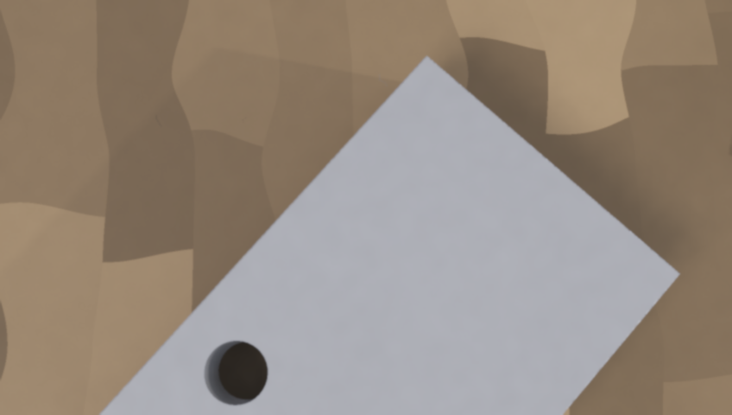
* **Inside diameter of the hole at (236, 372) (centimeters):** 2
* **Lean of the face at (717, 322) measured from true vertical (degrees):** 90
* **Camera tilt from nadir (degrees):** 9
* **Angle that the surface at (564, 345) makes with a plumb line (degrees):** 90
